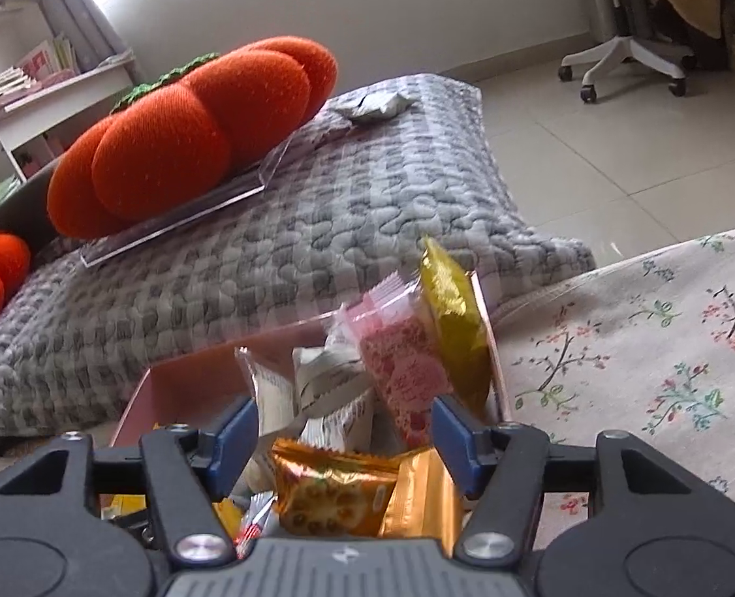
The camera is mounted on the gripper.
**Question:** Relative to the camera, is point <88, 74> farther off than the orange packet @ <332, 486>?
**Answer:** Yes.

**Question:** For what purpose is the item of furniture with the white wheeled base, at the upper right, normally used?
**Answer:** Sitting on

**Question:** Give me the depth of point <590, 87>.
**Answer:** 1366mm.

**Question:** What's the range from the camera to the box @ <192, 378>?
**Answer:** 340mm.

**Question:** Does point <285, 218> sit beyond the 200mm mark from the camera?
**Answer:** Yes.

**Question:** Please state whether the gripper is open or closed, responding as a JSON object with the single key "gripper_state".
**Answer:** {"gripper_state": "open"}

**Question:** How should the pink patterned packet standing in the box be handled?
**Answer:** Grip gently to avoid crushing it

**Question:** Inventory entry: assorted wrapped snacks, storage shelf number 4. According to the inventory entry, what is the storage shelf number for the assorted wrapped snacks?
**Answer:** Shelf number 4

